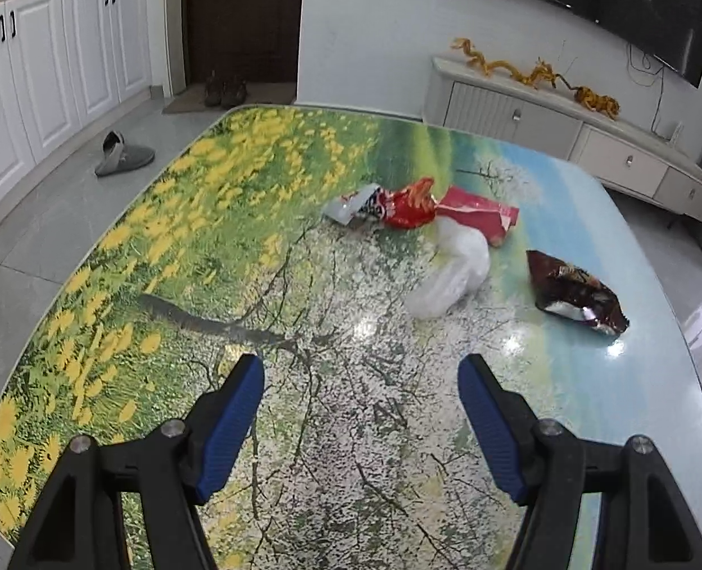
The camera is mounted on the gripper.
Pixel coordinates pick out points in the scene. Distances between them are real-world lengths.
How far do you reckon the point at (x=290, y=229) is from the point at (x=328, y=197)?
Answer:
approx. 2.3 inches
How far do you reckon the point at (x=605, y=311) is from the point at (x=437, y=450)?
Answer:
approx. 6.9 inches
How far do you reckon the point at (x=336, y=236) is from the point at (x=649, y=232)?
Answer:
approx. 71.6 inches
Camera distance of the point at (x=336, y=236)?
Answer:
approx. 11.0 inches
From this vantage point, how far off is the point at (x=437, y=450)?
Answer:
approx. 6.7 inches
